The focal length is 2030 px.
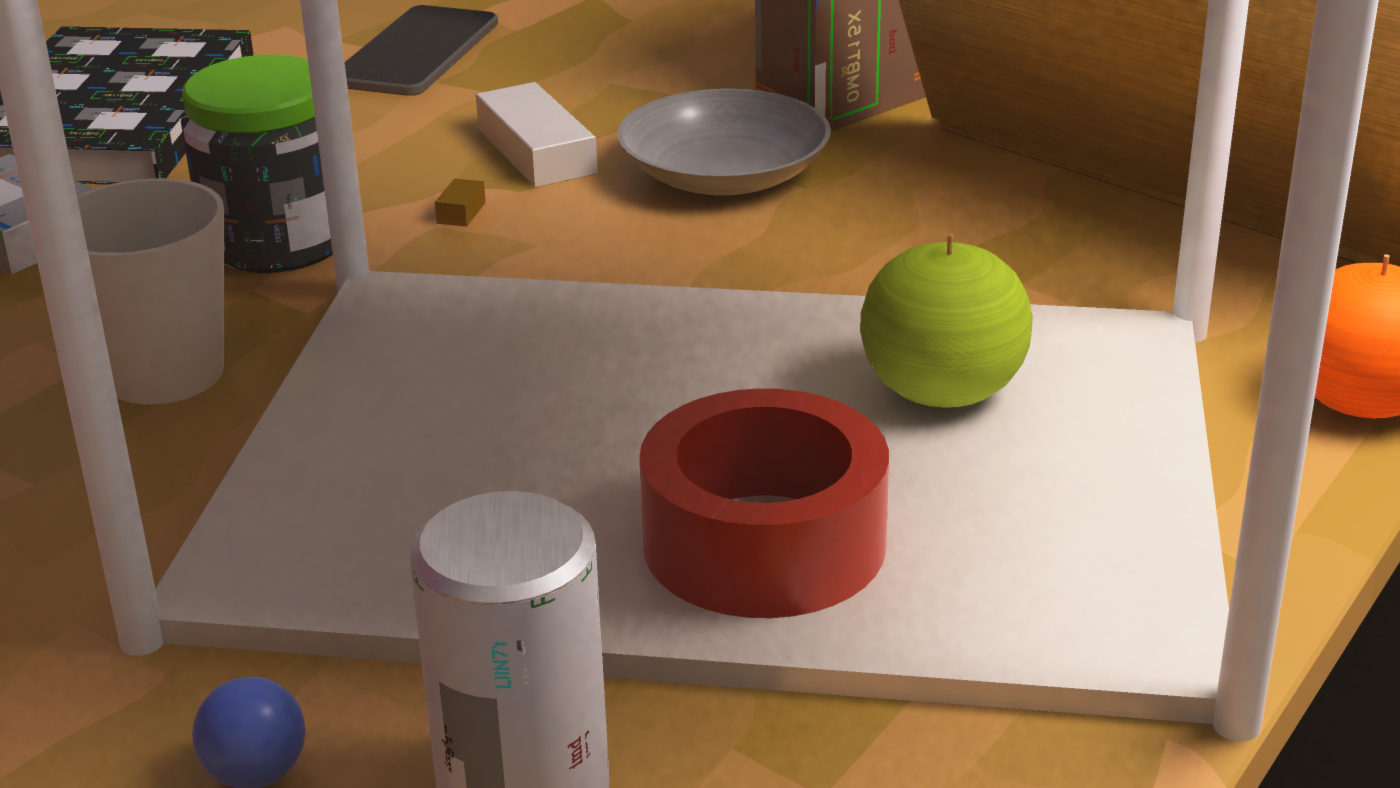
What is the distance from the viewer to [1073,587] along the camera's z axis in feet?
2.84

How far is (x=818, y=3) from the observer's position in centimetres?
125.4

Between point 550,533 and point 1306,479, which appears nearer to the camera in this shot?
point 550,533

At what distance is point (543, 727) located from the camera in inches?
28.54

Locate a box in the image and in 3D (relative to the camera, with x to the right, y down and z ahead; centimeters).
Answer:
(536, 134), at (-10.1, -16.0, 125.0)

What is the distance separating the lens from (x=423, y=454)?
0.97 metres

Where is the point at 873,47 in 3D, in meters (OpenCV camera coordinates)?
(0.111, -0.222, 1.300)

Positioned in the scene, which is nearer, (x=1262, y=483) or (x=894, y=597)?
(x=1262, y=483)

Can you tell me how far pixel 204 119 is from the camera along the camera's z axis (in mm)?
1112

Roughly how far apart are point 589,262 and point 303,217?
0.534 ft

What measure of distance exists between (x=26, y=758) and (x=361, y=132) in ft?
1.99

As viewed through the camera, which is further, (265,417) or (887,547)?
(265,417)

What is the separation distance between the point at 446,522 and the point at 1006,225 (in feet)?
1.82

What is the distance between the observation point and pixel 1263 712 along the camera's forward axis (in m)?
0.80

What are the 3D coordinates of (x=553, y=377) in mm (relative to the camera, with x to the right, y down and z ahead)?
(-74, -8, 1025)

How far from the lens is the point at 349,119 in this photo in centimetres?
108.0

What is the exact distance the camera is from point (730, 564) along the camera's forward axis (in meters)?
0.84

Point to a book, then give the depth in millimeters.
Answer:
(127, 95), 1320 millimeters

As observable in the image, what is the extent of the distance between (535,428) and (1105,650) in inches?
11.96
